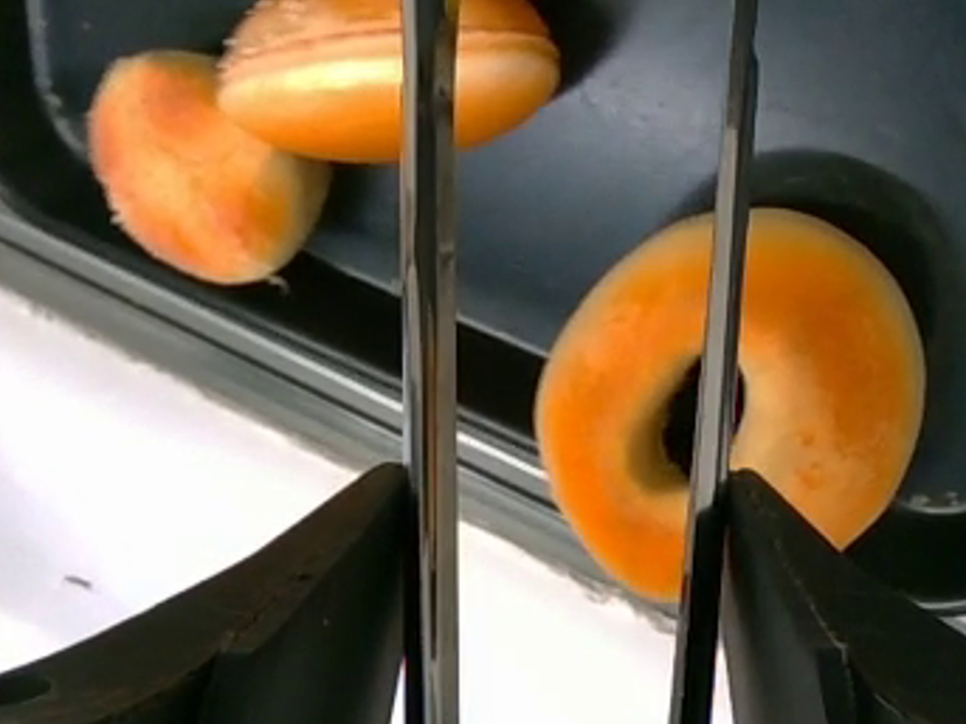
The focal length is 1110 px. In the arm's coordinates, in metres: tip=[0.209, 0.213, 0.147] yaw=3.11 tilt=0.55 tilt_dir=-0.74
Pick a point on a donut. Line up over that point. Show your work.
Donut: at (829, 342)
Where the gripper would land: (830, 169)
Error right in the picture ≈ 0.013 m
Error up in the picture ≈ -0.024 m
Picture right, in the arm's axes = (cos(yaw), sin(yaw)) = (cos(3.11), sin(3.11)) = (-1.000, 0.032)
Picture up, in the arm's axes = (-sin(yaw), cos(yaw)) = (-0.032, -1.000)
Move = error right × picture right + error up × picture up = 0.013 × (-1.000, 0.032) + (-0.024) × (-0.032, -1.000) = (-0.012, 0.024) m
Target = tip + move = (0.209, 0.213) + (-0.012, 0.024) = (0.197, 0.237) m
Length of the move = √((-0.012)² + 0.024²) = 0.027 m
Lined up to begin with (within 0.02 m)? 0.027 ≥ 0.02, so no
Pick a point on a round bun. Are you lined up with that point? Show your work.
Round bun: at (223, 207)
Where the gripper would land: (830, 169)
Error right in the picture ≈ -0.149 m
Error up in the picture ≈ -0.021 m
Picture right, in the arm's axes = (cos(yaw), sin(yaw)) = (cos(3.11), sin(3.11)) = (-1.000, 0.032)
Picture up, in the arm's axes = (-sin(yaw), cos(yaw)) = (-0.032, -1.000)
Move = error right × picture right + error up × picture up = -0.149 × (-1.000, 0.032) + (-0.021) × (-0.032, -1.000) = (0.150, 0.016) m
Target = tip + move = (0.209, 0.213) + (0.150, 0.016) = (0.359, 0.229) m
Length of the move = √(0.150² + 0.016²) = 0.151 m
Lined up (within 0.02 m)? 0.151 ≥ 0.02, so no
